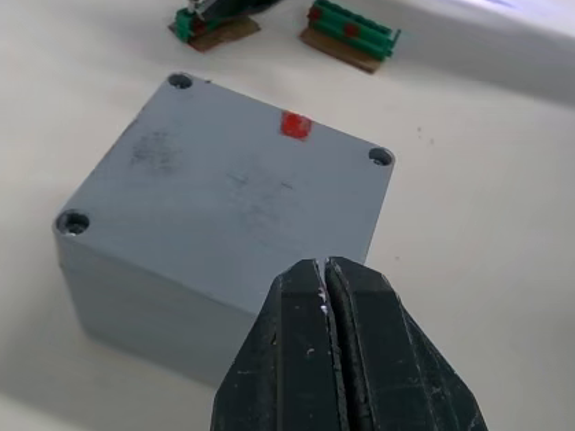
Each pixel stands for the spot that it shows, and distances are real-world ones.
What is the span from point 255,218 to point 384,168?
4.8 cm

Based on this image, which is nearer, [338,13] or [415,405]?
[415,405]

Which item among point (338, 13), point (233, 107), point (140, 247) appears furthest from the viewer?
point (338, 13)

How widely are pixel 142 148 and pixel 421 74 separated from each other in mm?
200

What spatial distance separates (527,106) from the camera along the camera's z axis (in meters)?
0.307

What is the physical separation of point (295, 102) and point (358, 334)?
0.210m

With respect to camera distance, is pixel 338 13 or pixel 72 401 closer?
pixel 72 401

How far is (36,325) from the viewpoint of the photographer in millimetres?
172

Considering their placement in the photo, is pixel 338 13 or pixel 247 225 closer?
pixel 247 225

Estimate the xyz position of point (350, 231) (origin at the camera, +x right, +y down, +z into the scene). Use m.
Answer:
(0.017, 0.004, 0.149)

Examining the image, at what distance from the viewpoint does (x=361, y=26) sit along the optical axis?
0.286 meters

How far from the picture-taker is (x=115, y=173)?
0.143 m

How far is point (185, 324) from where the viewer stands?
144 mm

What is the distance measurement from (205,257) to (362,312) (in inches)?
2.68

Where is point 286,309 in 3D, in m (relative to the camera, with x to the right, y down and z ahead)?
(0.000, 0.013, 0.074)

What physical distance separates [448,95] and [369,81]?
0.044m

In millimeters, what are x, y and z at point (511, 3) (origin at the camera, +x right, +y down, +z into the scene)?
(153, -145, 377)

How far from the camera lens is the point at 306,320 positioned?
7.2 cm

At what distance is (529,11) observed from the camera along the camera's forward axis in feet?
1.233

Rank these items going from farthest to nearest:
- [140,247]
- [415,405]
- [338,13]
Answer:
[338,13] → [140,247] → [415,405]

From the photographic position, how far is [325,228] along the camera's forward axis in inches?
5.80

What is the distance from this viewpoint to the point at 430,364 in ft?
0.220

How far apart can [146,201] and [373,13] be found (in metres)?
0.243
